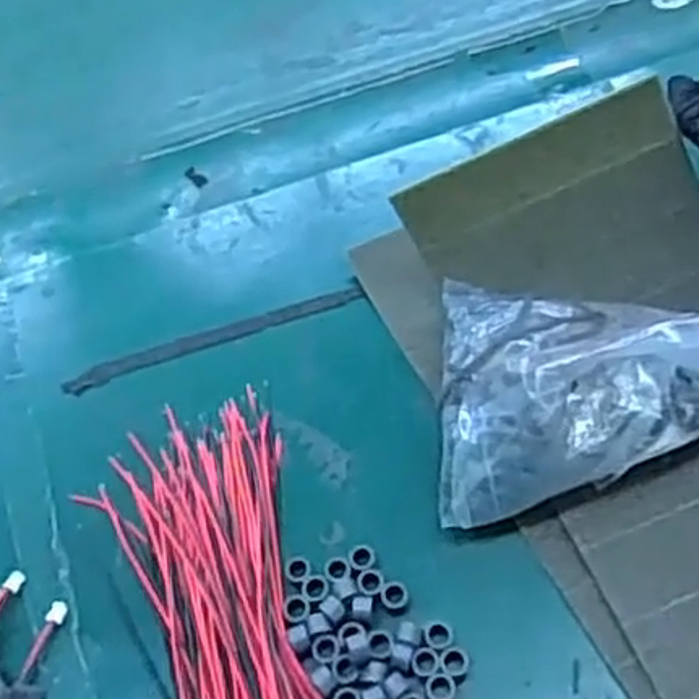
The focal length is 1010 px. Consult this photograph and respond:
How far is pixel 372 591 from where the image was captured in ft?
1.25

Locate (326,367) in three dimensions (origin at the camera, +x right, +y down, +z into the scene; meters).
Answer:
(-0.010, 0.007, 0.448)

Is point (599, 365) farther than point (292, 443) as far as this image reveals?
No

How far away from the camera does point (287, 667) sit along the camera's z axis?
36.6cm

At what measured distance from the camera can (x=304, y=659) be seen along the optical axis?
37.1cm

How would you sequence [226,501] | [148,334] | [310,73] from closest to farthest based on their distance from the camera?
1. [226,501]
2. [148,334]
3. [310,73]

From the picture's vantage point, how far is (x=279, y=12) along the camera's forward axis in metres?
0.59

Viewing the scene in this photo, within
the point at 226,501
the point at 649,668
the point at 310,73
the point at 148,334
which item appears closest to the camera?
the point at 649,668

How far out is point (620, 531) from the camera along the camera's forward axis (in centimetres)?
39.0

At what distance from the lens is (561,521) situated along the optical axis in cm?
39.4

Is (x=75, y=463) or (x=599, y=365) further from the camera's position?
(x=75, y=463)

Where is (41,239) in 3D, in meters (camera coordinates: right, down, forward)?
(-0.152, -0.055, 0.496)

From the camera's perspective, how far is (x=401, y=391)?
0.44 m

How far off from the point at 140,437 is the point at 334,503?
88mm

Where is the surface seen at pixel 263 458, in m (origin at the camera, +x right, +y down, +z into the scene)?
(-0.035, 0.043, 0.419)

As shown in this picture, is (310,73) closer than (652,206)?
No

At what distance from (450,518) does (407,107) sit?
0.24 meters

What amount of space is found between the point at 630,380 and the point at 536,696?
115 millimetres

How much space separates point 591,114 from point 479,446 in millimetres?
151

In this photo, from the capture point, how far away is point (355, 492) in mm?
412

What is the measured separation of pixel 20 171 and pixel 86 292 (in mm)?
93

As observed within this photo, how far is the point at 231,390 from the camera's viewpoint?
44.0cm

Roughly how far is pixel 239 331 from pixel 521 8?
26.5 cm
